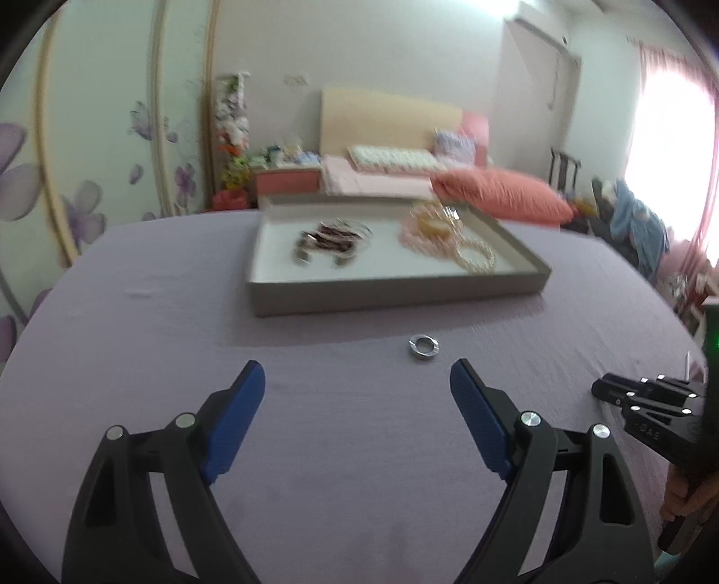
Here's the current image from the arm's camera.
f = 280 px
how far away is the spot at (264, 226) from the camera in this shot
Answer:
12.7 in
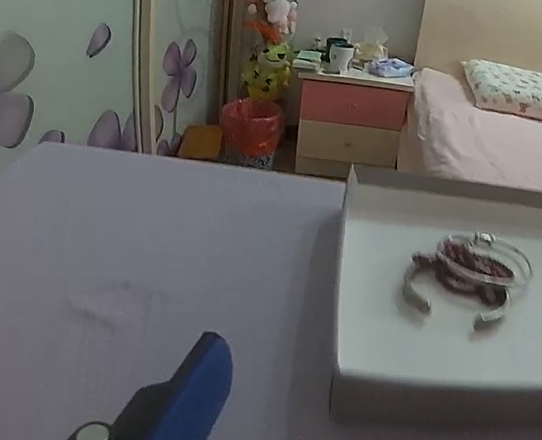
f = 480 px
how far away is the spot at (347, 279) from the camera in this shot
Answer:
11.5 in
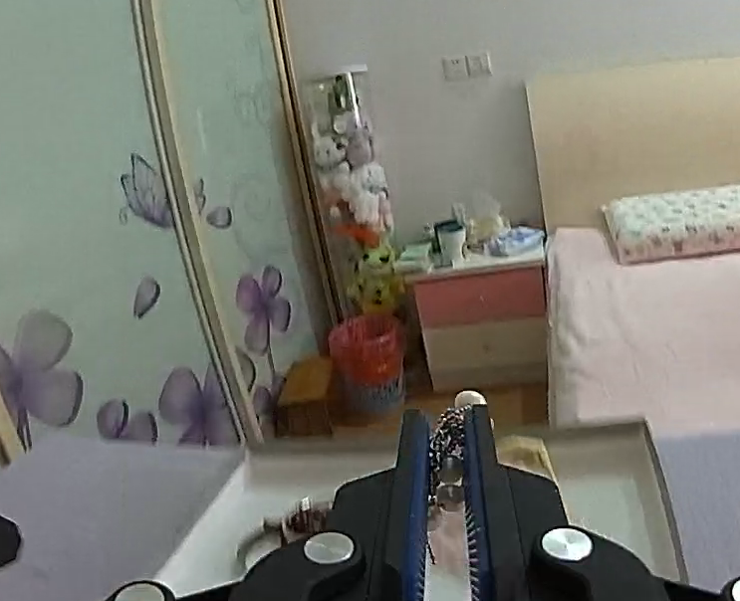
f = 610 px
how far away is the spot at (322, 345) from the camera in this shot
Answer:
94.6 in
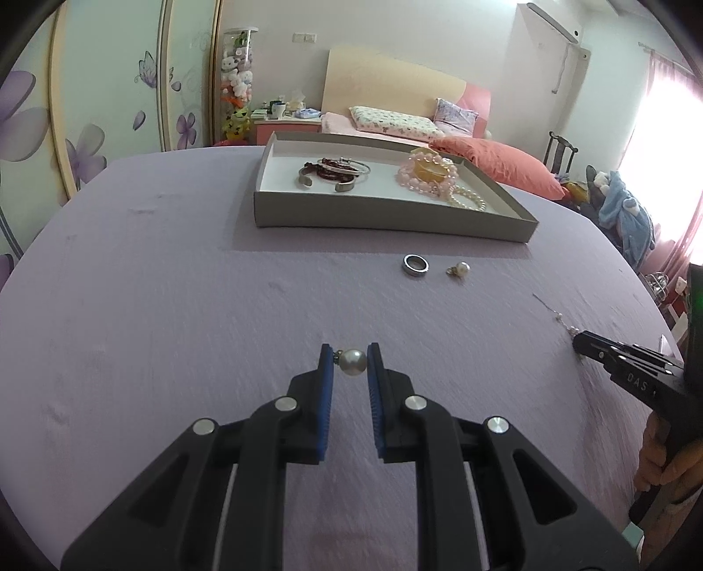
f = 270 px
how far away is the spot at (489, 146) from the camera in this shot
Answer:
45.6 in
